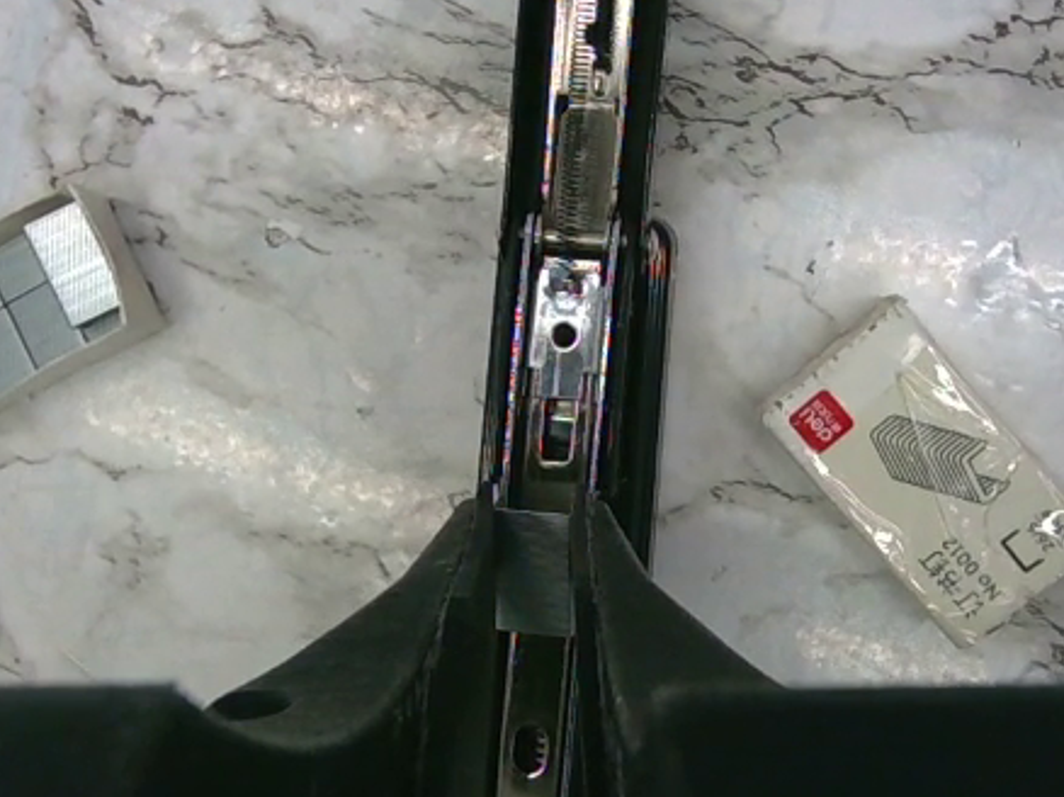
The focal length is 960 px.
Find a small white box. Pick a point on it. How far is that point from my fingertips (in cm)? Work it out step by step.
Where the fingertips would meet: pixel (536, 527), depth ~ 14.9 cm
Small white box: pixel (890, 431), depth ~ 16.1 cm
Ahead = object depth - fingertip depth = 16.1 - 14.9 = 1.2 cm
Right of the fingertips ~ 5.9 cm
Down from the fingertips ~ -1.5 cm
Distance = sqrt(ahead**2 + right**2 + down**2) = sqrt(1.2**2 + 5.9**2 + (-1.5)**2) = 6.2 cm
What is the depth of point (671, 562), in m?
0.185
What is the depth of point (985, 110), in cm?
16.9
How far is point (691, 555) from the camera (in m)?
0.184
